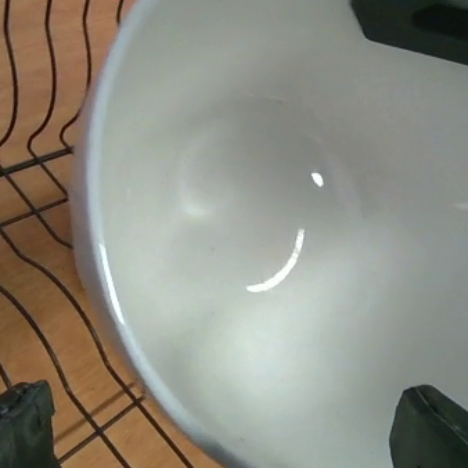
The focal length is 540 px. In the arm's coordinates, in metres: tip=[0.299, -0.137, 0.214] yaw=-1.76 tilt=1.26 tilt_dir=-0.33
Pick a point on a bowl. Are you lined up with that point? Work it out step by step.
Bowl: at (315, 213)
Where the gripper would land if it went straight down: (217, 421)
Offset right in the picture ≈ 0.034 m
Offset up in the picture ≈ 0.074 m
Picture right, in the arm's axes = (cos(yaw), sin(yaw)) = (cos(-1.76), sin(-1.76)) = (-0.188, -0.982)
Picture up, in the arm's axes = (-sin(yaw), cos(yaw)) = (0.982, -0.188)
Move = offset right × picture right + offset up × picture up = 0.034 × (-0.188, -0.982) + 0.074 × (0.982, -0.188) = (0.066, -0.047) m
Goal = tip + move = (0.299, -0.137) + (0.066, -0.047) = (0.365, -0.184) m
Distance to move = √(0.066² + (-0.047)²) = 0.081 m
Lined up (within 0.02 m)? 0.081 ≥ 0.02, so no
